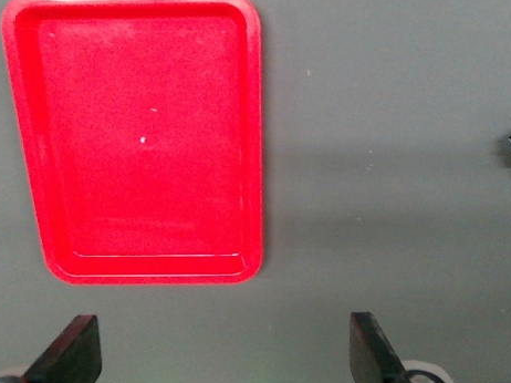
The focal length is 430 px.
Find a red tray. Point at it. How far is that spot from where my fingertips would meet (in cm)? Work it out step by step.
Where the fingertips would meet: pixel (226, 341), depth: about 16.4 cm
Red tray: pixel (139, 131), depth: about 49.4 cm
Ahead = object depth - fingertip depth = 49.4 - 16.4 = 33.0 cm
Right of the fingertips: about -12.0 cm
Down from the fingertips: about -11.8 cm
Straight-line distance = sqrt(ahead^2 + right^2 + down^2) = sqrt(33.0^2 + (-12.0)^2 + (-11.8)^2) = 37.0 cm
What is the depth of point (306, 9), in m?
0.45
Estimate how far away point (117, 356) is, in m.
0.60
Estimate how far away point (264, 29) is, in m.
0.46
